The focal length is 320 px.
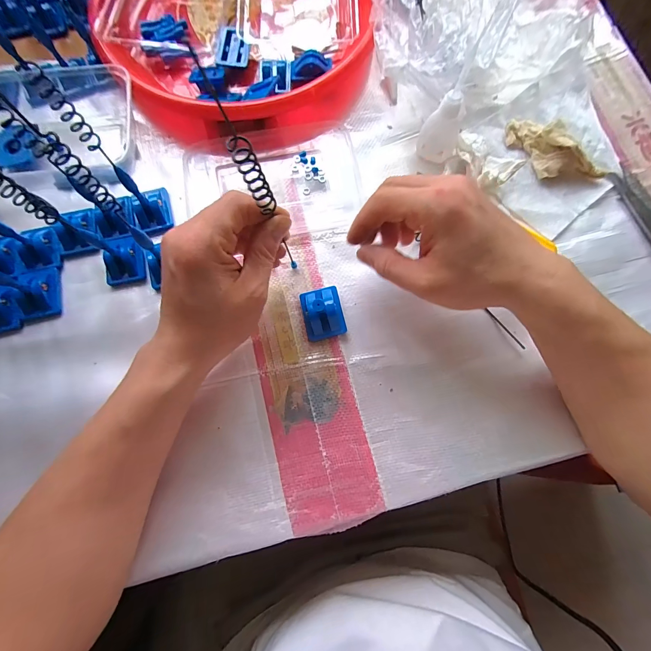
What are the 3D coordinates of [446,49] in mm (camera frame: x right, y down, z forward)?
(110, -251, 295)

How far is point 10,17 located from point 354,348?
552mm

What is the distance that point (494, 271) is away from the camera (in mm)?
200

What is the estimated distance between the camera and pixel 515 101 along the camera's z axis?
1.107 ft

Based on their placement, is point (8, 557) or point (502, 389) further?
point (502, 389)

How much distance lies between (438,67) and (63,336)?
0.423 metres

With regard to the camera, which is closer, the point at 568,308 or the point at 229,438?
the point at 568,308

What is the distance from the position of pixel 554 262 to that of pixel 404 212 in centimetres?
10.1

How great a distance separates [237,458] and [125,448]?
0.083m

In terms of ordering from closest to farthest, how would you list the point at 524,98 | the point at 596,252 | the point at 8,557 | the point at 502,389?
the point at 8,557 → the point at 502,389 → the point at 596,252 → the point at 524,98

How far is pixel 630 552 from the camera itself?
395mm

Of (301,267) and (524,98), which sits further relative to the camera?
(524,98)

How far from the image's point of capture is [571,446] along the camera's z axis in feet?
0.842

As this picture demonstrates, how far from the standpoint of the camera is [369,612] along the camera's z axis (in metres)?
0.277

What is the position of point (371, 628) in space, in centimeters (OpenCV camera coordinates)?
(3.7, 24.5, 26.3)

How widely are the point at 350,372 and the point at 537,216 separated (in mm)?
232

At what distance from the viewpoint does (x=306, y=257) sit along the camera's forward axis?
305 mm

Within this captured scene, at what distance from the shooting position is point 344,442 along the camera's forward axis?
0.261 metres

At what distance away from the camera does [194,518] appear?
0.810ft

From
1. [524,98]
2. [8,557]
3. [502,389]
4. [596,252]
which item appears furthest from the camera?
[524,98]

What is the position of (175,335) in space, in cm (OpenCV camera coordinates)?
(-9.5, 0.6, 20.6)

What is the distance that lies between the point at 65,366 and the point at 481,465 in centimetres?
35.5

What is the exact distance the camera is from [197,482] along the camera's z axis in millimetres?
252
